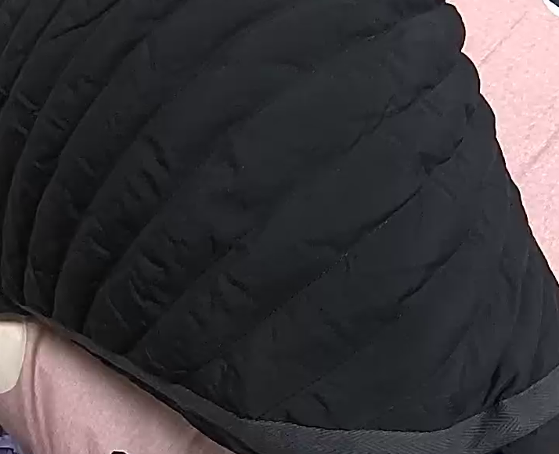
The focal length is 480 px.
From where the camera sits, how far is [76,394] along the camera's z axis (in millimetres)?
339

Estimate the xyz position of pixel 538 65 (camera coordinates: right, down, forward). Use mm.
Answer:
(254, -177, 421)

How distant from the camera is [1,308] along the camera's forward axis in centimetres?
35.3

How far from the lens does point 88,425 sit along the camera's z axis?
0.33 m

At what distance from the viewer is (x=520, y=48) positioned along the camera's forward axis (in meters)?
0.43

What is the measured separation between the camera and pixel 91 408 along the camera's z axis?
1.101 feet

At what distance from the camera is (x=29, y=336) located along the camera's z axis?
35.5 centimetres

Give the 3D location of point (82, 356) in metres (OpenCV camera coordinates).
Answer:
(-0.157, 0.096, 0.348)

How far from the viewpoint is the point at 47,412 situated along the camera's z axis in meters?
0.34

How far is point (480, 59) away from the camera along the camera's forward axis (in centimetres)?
42.0

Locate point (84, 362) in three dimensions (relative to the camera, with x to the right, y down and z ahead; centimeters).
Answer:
(-15.5, 10.0, 34.6)

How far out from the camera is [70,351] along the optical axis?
349 mm

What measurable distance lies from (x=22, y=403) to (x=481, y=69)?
1.673 ft
